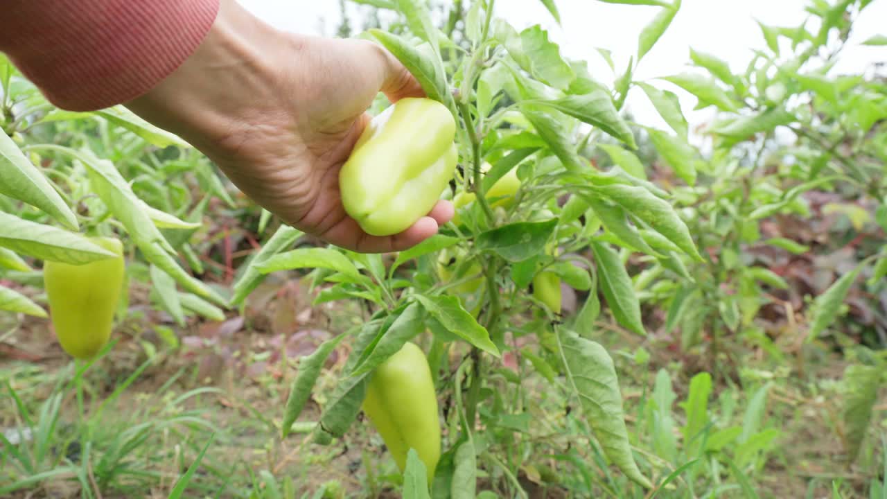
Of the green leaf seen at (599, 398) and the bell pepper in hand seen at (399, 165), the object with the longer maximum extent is the green leaf.
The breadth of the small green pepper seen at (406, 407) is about 0.05 m.
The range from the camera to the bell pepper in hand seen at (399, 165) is 0.61 m.
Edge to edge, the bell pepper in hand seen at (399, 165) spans 0.06 m.
